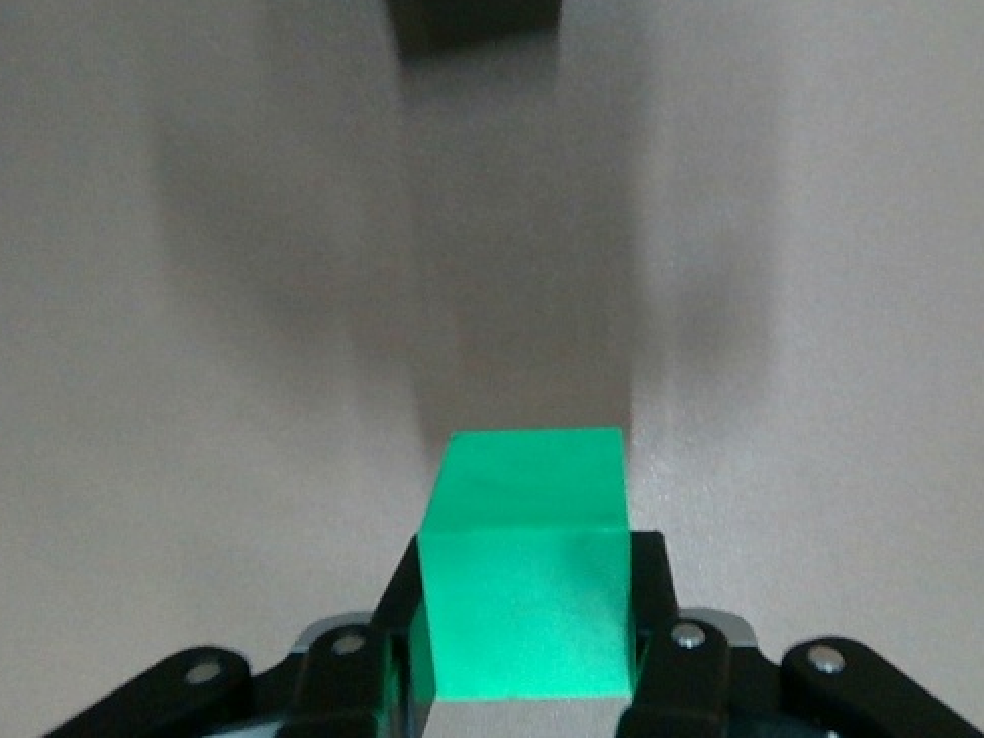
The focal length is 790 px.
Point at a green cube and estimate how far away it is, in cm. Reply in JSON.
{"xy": [524, 538], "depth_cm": 12.4}
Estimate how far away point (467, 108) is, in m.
0.173
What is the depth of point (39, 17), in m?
0.167
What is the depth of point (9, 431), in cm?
18.1
